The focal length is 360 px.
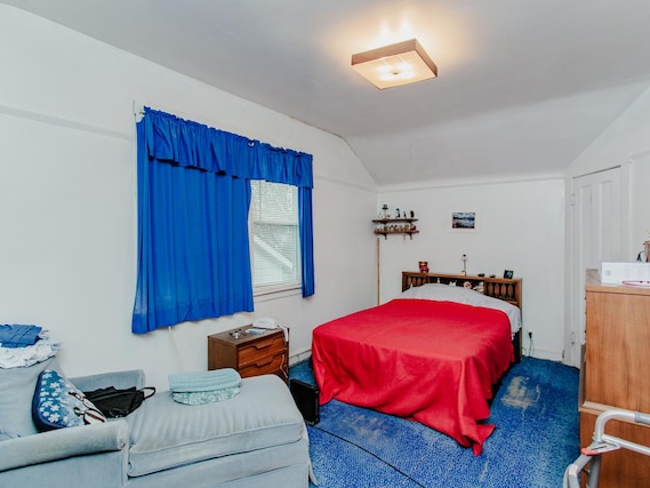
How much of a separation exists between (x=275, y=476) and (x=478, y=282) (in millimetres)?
3370

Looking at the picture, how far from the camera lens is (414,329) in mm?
3154

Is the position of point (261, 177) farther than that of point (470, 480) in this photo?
Yes

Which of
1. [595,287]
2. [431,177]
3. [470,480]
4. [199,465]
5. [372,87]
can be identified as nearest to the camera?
[595,287]

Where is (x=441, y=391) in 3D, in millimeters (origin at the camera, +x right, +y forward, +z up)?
(820, 2504, -1033)

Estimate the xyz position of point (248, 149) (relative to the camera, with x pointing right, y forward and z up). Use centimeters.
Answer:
(-69, 333, 87)

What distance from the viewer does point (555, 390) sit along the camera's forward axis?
314 cm

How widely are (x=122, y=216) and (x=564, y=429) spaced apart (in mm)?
3449

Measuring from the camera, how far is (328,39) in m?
2.30

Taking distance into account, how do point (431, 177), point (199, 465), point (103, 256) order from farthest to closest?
point (431, 177), point (103, 256), point (199, 465)

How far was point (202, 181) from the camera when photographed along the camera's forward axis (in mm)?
2980

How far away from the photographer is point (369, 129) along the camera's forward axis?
413cm

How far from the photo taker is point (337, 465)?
218cm

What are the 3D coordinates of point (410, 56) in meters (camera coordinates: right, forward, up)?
(0.52, 2.15, 1.12)

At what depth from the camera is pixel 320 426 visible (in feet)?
8.65

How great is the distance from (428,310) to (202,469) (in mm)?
2768

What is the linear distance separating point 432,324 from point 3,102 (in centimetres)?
341

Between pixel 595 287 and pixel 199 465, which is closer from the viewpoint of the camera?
pixel 595 287

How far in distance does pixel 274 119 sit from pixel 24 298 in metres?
2.50

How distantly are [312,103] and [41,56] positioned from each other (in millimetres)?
1995

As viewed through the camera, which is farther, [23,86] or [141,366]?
[141,366]

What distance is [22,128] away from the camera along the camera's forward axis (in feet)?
7.08

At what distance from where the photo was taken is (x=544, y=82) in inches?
111
